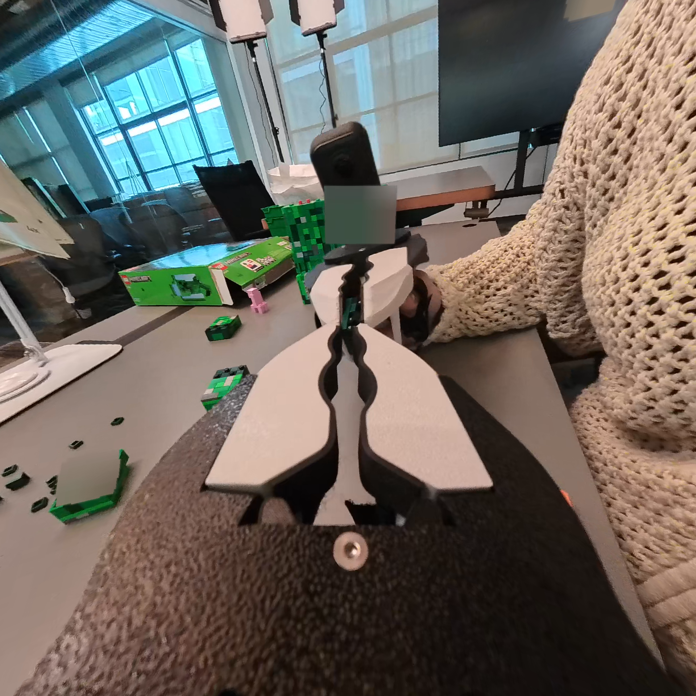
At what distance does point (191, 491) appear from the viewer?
0.062 m

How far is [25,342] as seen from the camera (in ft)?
1.405

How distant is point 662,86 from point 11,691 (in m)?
0.415

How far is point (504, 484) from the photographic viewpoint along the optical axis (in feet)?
0.210

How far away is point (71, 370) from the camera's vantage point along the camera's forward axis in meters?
0.405

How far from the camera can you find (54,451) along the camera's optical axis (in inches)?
10.47

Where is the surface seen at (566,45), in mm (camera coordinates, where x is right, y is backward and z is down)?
(1447, -1935, -2004)

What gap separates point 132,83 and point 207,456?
6260mm

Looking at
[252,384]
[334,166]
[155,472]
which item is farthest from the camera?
[334,166]

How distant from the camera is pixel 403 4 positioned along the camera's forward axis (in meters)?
3.046

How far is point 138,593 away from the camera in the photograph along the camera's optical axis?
0.155 feet

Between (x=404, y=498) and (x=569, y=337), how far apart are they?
28.8 centimetres

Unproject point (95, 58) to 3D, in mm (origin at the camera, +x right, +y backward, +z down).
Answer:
(-3210, -3713, -3676)

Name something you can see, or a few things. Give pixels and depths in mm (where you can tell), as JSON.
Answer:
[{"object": "open green lego box", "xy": [195, 280], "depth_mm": 531}, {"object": "grey table", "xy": [158, 357], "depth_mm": 399}, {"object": "tall green pixel-patterned build", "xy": [305, 233], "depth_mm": 433}, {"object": "cream knit sleeve", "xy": [501, 286], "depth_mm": 293}, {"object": "green-edged build", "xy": [94, 489]}]

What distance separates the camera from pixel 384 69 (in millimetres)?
3352

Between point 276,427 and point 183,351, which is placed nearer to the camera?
point 276,427

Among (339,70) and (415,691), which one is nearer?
(415,691)

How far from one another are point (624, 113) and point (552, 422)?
7.43 inches
